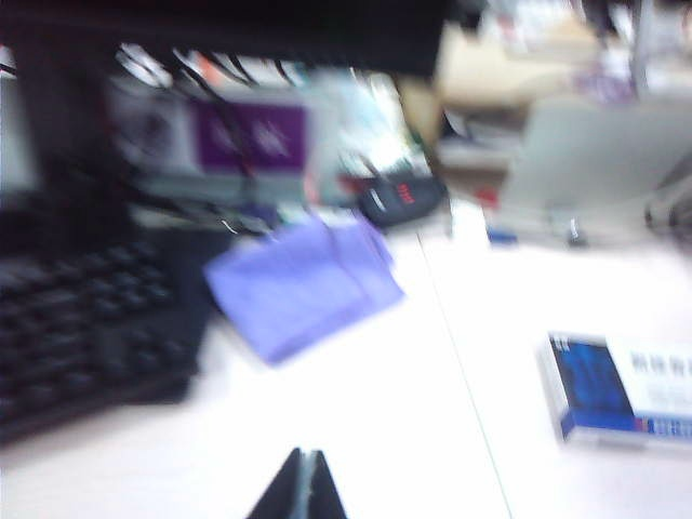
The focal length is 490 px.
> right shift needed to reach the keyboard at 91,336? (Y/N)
N
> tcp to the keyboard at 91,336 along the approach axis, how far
23.1 cm
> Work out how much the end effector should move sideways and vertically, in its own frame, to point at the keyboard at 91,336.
Left: 19.2 cm; down: 15.1 cm
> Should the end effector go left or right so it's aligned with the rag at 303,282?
Left
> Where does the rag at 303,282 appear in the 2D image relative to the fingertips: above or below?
Above
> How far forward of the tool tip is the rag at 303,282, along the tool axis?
33.5 cm
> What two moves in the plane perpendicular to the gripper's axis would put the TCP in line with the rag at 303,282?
Left: 4.4 cm; down: 16.6 cm
